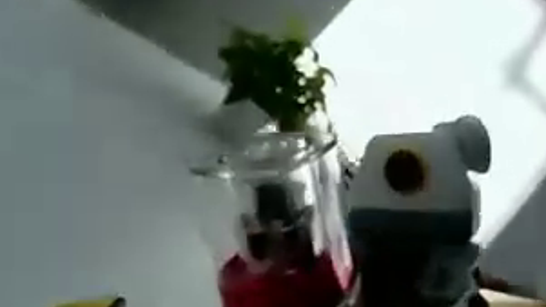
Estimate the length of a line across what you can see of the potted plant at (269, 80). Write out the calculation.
Real size ≈ 27.5 cm
Edge pixels: (225, 74), (324, 88)
Apparent size = √((324 - 225)² + (88 - 74)²) = 100 px
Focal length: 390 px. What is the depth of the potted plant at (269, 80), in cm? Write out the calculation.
Distance = focal length × real size / apparent size = 390 × 27.5 / 100 = 107.2 cm
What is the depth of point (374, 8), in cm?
241.7
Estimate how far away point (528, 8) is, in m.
2.164
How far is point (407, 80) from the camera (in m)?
2.335
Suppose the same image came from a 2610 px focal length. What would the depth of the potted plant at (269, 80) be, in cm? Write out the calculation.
Distance = focal length × real size / apparent size = 2610 × 27.5 / 100 = 717.8 cm
